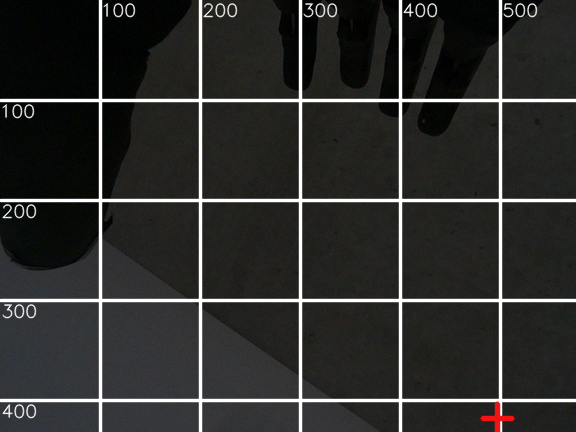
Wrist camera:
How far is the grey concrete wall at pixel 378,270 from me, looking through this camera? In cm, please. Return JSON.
{"value_cm": 64.3}

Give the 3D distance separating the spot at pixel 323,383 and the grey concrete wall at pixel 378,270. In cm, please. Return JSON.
{"value_cm": 23.6}

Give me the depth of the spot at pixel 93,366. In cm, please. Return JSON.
{"value_cm": 42.4}

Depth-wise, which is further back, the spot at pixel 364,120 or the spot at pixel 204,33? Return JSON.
{"value": "spot at pixel 204,33"}

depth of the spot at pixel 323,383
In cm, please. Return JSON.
{"value_cm": 65.8}

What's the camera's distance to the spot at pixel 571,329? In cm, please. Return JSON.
{"value_cm": 55.4}

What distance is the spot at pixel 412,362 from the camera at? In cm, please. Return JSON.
{"value_cm": 61.7}

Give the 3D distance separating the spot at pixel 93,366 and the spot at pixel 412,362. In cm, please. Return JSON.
{"value_cm": 50.0}

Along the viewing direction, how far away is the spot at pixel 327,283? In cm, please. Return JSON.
{"value_cm": 66.8}

